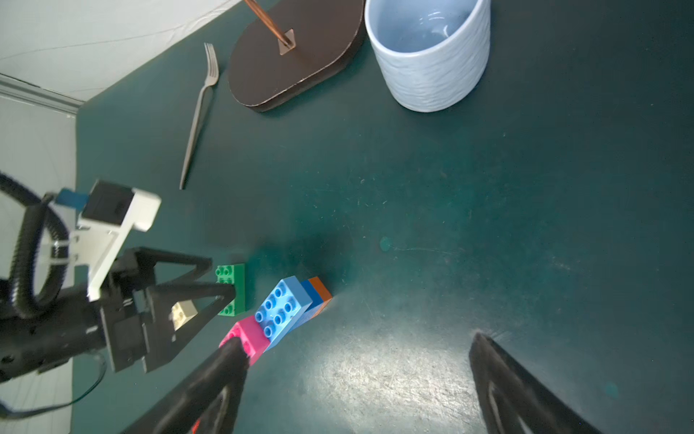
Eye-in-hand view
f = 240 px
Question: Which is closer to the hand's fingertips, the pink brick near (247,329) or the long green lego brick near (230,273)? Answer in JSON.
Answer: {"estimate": "pink brick"}

